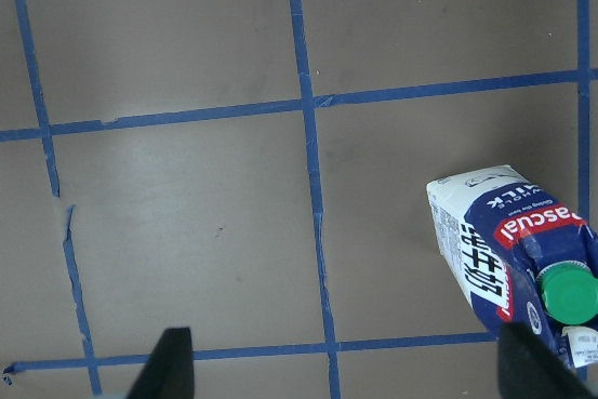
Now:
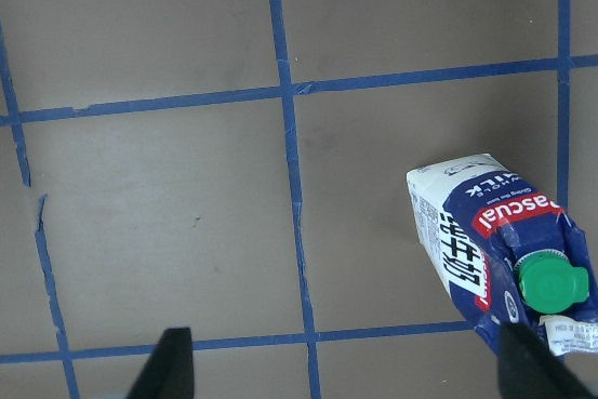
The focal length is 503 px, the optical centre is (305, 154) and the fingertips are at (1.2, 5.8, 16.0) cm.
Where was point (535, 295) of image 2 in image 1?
[558, 306]
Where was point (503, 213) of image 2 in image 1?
[525, 225]
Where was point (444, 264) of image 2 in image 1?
[466, 275]
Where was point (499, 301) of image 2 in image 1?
[521, 311]
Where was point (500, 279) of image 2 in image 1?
[522, 290]
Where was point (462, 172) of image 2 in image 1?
[482, 183]
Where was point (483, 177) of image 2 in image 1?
[504, 189]
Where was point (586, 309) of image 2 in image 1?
out of view
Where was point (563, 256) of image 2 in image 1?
[586, 268]
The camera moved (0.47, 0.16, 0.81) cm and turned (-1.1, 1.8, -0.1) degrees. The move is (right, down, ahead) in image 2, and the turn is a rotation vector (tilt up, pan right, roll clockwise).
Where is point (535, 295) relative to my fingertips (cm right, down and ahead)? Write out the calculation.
In image 1: (558, 306)
Lens distortion: small
Without the rotation = (558, 306) rotated by (1.1, -1.8, 0.1) degrees = (537, 294)
Parallax in x = 537 − 535 = 2 px, too small to triangulate
Depth ≈ 26.7 cm
Right of the camera = (x − centre x) × depth / focal length = (535 − 305) × 26.7 / 503 = 12.2 cm
Down from the camera = (y − centre y) × depth / focal length = (295 − 154) × 26.7 / 503 = 7.5 cm
From the fingertips = (right, down, depth) − fingertips = (12.2, 7.5, 26.7) − (1.2, 5.8, 16.0) = (11.0, 1.7, 10.7) cm
Between the fingers? no
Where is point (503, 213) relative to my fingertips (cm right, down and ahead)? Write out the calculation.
In image 1: (525, 225)
Lens distortion: small
Without the rotation = (525, 225) rotated by (1.1, -1.8, 0.1) degrees = (506, 215)
Parallax in x = 506 − 503 = 3 px, too small to triangulate
Depth ≈ 28.7 cm
Right of the camera = (x − centre x) × depth / focal length = (503 − 305) × 28.7 / 503 = 11.3 cm
Down from the camera = (y − centre y) × depth / focal length = (213 − 154) × 28.7 / 503 = 3.4 cm
From the fingertips = (right, down, depth) − fingertips = (11.3, 3.4, 28.7) − (1.2, 5.8, 16.0) = (10.1, -2.4, 12.7) cm
Between the fingers? no
